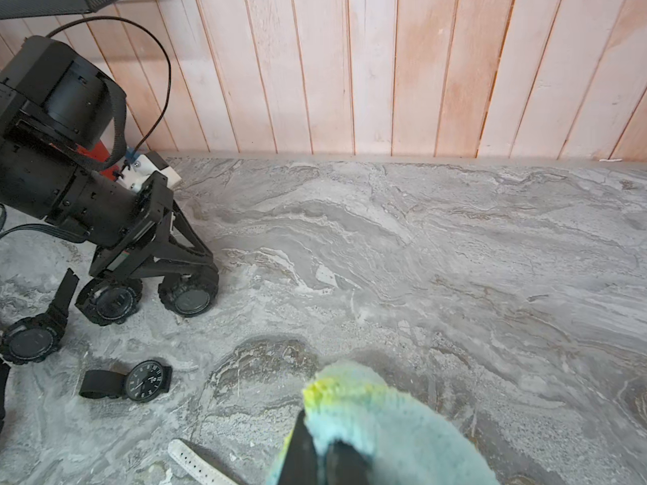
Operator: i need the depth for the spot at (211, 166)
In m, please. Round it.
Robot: 0.61 m
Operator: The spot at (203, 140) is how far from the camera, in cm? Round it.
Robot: 66 cm
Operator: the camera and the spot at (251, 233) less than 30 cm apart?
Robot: No
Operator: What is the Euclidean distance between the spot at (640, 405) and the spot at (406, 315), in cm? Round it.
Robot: 21 cm
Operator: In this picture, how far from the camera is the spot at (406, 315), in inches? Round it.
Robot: 15 in
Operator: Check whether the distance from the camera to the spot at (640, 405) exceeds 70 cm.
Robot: No
